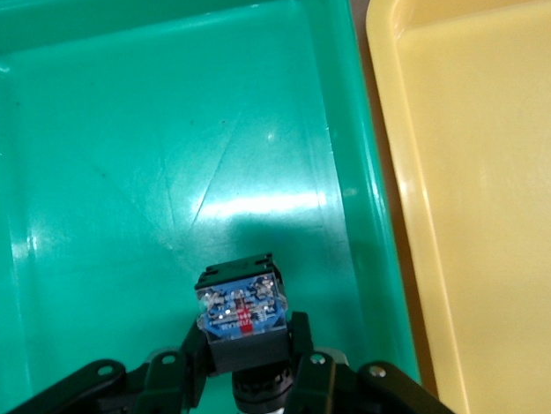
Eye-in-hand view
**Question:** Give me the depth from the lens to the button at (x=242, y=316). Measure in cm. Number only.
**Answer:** 13.6

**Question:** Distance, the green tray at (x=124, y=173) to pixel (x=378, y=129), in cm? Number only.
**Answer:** 15.8

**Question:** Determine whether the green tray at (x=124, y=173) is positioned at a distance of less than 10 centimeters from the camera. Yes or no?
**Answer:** no

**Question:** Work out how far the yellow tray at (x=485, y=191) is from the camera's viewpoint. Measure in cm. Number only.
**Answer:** 20.9

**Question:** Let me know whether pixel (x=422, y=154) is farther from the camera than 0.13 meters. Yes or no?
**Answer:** yes

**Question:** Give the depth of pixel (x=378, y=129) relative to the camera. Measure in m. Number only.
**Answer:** 0.194

